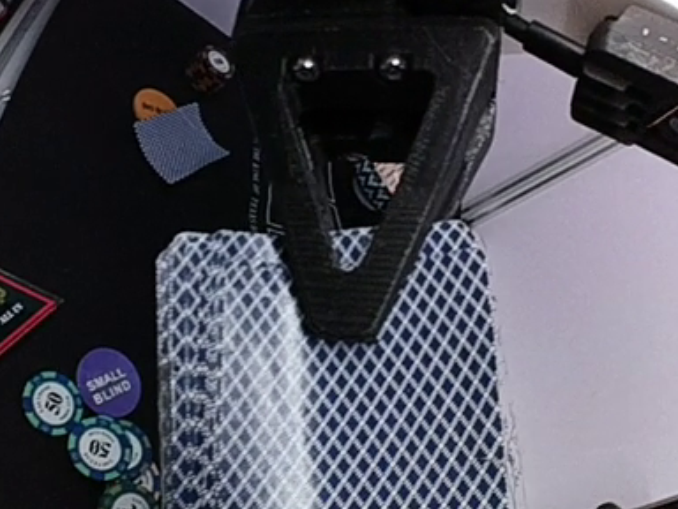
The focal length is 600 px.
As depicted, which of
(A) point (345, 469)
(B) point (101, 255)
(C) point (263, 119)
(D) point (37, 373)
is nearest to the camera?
(A) point (345, 469)

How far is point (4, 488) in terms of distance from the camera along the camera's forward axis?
0.913 feet

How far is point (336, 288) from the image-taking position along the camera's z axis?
0.428 ft

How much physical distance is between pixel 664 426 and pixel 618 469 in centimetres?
7.5

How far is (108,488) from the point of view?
0.32 meters

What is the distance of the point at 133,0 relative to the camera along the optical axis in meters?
0.53

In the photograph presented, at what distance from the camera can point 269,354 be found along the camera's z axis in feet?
0.42

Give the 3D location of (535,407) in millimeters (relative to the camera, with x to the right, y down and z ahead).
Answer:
(266, 206, 765)

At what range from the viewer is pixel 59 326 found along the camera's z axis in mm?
350

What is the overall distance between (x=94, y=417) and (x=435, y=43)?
304mm

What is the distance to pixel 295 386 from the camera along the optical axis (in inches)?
5.00

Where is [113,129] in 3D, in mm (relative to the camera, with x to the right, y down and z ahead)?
(-181, -100, 453)

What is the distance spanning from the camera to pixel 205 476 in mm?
119

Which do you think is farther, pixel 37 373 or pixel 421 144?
pixel 37 373

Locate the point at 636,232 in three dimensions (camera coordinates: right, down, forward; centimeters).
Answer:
(41.0, -2.9, 76.1)

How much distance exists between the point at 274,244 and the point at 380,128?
0.04 m

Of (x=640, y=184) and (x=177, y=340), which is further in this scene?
(x=640, y=184)

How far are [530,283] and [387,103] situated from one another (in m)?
0.76

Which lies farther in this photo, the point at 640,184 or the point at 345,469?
the point at 640,184

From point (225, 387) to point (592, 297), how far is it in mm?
747

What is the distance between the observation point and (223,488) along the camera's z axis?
4.65 inches

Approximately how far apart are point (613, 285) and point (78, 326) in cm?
66.8

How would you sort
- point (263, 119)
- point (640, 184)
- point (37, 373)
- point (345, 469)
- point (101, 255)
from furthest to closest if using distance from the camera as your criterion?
point (640, 184)
point (101, 255)
point (37, 373)
point (263, 119)
point (345, 469)
